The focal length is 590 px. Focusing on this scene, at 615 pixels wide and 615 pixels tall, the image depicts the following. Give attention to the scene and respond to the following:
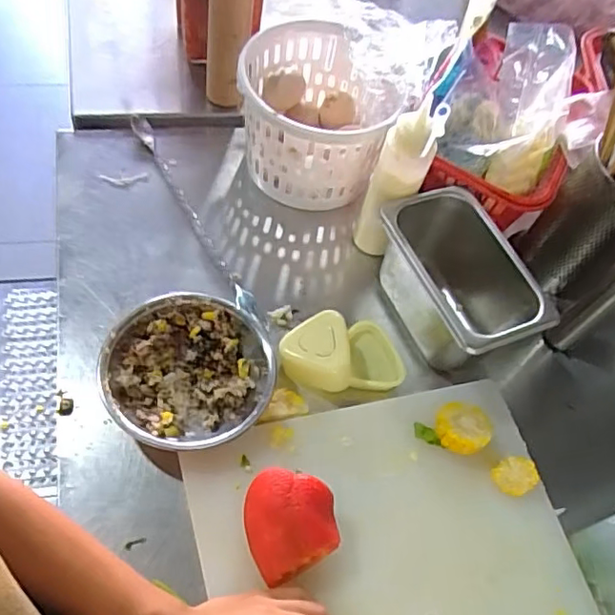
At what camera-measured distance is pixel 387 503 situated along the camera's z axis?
0.493m

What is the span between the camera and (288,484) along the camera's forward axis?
17.35 inches

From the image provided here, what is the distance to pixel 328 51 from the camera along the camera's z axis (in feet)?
2.234

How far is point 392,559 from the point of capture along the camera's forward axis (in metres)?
0.471

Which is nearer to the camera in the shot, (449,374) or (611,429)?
(449,374)

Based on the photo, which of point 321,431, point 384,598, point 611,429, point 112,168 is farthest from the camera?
point 611,429

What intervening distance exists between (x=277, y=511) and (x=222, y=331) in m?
0.182

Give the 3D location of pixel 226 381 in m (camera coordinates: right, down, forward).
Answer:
(-0.076, 0.071, 0.530)

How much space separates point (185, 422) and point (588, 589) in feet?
1.221

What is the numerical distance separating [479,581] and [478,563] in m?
0.014

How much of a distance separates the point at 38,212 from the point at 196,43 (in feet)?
2.718

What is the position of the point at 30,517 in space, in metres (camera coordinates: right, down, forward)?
(-0.173, 0.131, 0.342)

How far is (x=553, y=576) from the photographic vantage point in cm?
47.2

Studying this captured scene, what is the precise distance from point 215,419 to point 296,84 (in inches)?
14.90

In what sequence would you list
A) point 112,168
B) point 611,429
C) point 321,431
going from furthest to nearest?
point 611,429, point 112,168, point 321,431

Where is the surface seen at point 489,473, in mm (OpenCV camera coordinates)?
(158, 149, 512)

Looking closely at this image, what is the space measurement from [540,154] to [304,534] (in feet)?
1.520

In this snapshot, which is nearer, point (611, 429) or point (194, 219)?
point (194, 219)

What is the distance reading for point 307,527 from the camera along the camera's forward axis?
0.426 m

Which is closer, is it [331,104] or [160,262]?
[160,262]

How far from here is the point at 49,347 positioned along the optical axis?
1281 millimetres

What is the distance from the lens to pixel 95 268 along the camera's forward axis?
1.898ft

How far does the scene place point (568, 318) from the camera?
0.616 m
